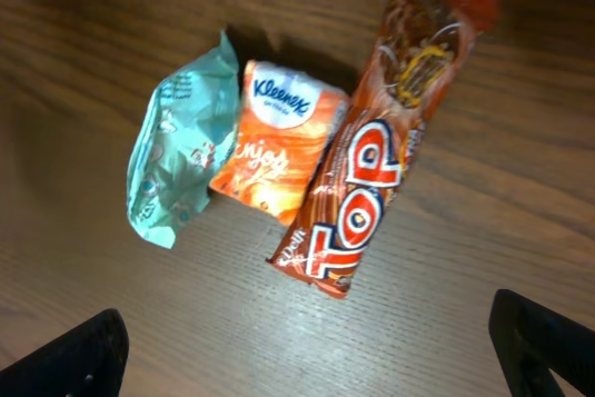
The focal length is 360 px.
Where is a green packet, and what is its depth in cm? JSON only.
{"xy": [182, 150], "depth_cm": 18.9}
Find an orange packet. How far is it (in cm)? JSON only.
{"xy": [294, 107], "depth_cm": 17.3}
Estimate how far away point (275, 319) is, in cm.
24.0
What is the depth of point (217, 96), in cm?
17.2
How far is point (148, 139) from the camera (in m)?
0.181
